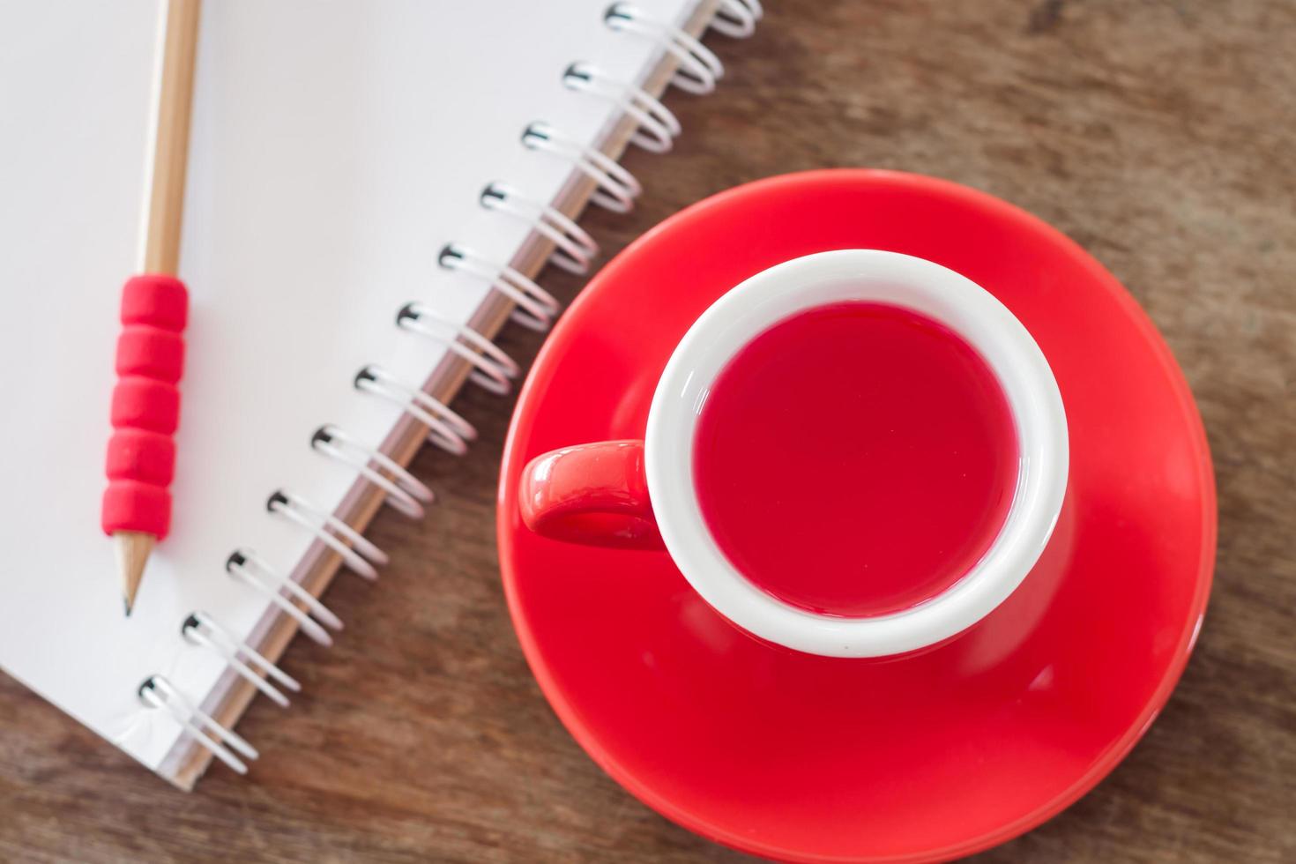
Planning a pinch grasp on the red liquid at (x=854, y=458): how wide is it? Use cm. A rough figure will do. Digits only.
5
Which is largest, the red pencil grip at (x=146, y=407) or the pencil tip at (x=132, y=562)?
red pencil grip
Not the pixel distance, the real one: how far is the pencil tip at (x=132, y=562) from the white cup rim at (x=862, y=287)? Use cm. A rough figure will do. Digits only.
15
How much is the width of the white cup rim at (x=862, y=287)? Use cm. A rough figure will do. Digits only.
6
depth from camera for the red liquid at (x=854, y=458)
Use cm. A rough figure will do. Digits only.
24
